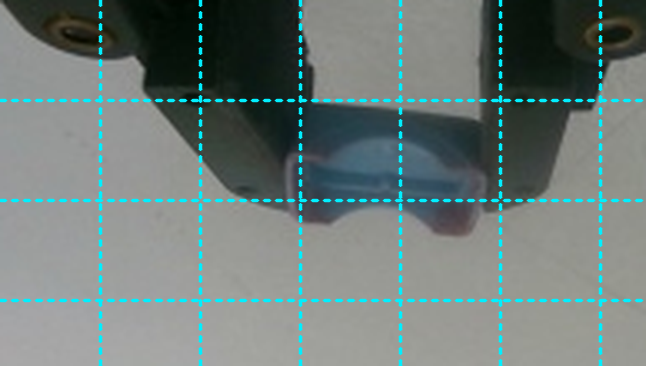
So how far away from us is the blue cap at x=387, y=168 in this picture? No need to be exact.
3in
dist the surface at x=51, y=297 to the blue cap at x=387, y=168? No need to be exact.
9in
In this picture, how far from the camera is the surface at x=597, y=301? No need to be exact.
8in
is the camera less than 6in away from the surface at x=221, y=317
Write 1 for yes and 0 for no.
0
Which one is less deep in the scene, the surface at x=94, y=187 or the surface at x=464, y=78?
The surface at x=464, y=78
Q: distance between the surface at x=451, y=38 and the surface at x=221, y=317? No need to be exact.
6in
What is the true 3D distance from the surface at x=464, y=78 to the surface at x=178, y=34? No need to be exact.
4in
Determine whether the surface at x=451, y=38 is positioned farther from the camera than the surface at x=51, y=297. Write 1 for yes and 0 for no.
0
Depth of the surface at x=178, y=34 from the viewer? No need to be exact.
3in
